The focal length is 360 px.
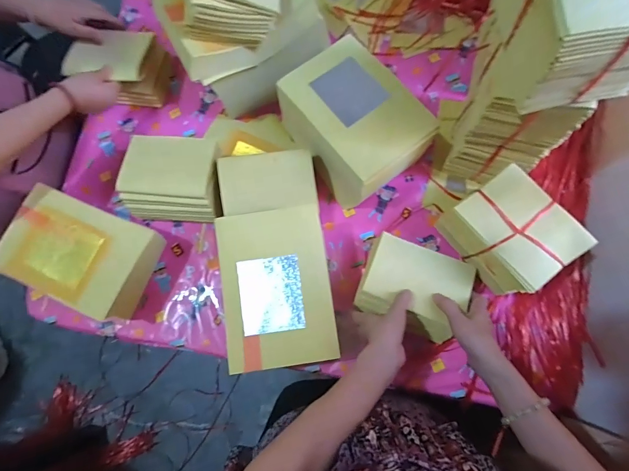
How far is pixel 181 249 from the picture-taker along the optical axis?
68.6 centimetres

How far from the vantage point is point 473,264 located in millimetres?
606

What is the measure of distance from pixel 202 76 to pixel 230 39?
7.3cm

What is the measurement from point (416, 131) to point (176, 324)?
1.767 ft

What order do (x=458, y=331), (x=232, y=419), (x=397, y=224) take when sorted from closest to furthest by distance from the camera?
(x=458, y=331) → (x=397, y=224) → (x=232, y=419)

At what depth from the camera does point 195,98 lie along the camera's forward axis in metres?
0.766

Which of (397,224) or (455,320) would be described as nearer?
(455,320)

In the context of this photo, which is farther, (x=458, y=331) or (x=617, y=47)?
(x=458, y=331)

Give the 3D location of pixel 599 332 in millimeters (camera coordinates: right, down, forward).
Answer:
(447, 153, 561)

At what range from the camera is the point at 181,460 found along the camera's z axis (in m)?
1.272

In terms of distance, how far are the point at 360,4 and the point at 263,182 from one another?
1.553ft

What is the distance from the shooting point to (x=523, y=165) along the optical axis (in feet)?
1.854

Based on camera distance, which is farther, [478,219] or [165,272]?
[165,272]

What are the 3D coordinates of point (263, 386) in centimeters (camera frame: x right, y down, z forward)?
(-18.9, 55.8, 132.2)

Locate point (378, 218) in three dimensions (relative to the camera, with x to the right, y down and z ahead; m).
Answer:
(0.121, -0.033, 0.681)

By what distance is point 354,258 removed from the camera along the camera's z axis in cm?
66.8

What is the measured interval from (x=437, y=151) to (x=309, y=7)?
0.345 m

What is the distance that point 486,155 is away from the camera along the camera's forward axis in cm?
58.7

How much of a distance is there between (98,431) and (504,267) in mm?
1473

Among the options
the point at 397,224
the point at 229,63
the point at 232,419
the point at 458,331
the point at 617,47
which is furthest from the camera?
the point at 232,419

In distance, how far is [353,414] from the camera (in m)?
0.412

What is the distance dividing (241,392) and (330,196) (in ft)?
3.135

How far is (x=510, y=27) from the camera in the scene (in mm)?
423
